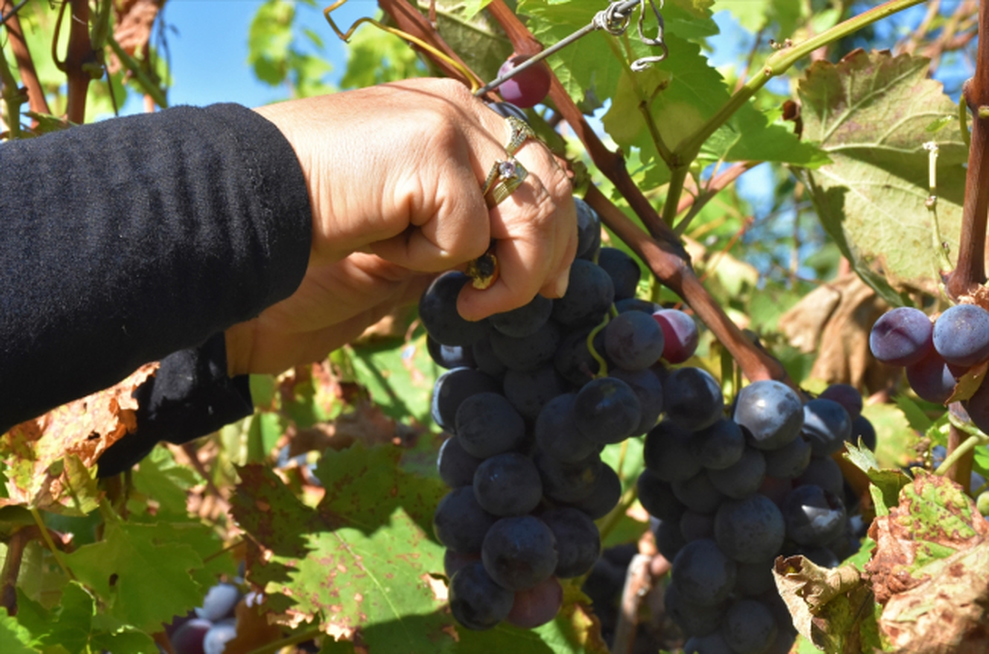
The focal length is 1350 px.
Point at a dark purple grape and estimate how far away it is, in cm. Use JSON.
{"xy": [448, 312], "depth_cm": 39.5}
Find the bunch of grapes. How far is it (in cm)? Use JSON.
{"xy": [542, 428], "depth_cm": 39.3}
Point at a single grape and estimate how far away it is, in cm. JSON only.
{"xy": [519, 552], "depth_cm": 38.5}
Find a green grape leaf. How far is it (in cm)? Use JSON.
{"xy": [884, 166], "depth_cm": 46.8}
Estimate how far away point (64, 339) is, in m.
0.332
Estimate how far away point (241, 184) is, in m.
0.338
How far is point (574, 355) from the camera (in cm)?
40.2
